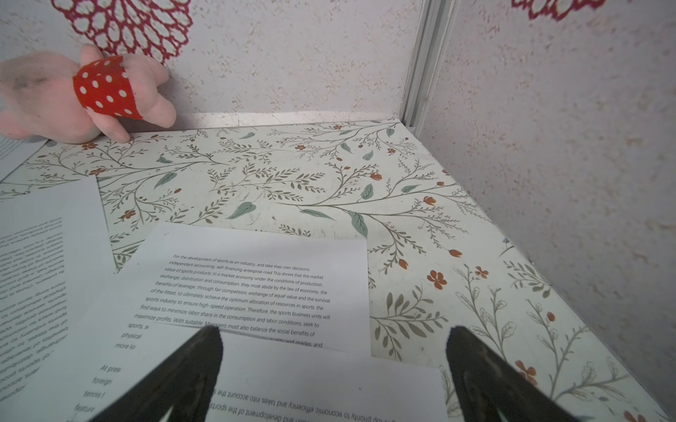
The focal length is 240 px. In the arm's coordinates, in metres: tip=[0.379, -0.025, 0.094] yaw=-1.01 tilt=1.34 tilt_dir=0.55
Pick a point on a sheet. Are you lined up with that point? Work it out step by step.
Sheet: at (57, 262)
Going straight down, the gripper lands at: (330, 399)
Error right in the image ≈ -0.238 m
Error up in the image ≈ 0.089 m
Image right, in the arm's axes = (cos(yaw), sin(yaw)) = (cos(-1.01), sin(-1.01)) = (0.532, -0.847)
Image up, in the arm's axes = (-sin(yaw), cos(yaw)) = (0.847, 0.532)
Move = error right × image right + error up × image up = -0.238 × (0.532, -0.847) + 0.089 × (0.847, 0.532) = (-0.051, 0.249) m
New position = tip + move = (0.379, -0.025) + (-0.051, 0.249) = (0.328, 0.224) m
Length of the move = √((-0.051)² + 0.249²) = 0.254 m
Lined up (within 0.02 m)? 0.254 ≥ 0.02, so no
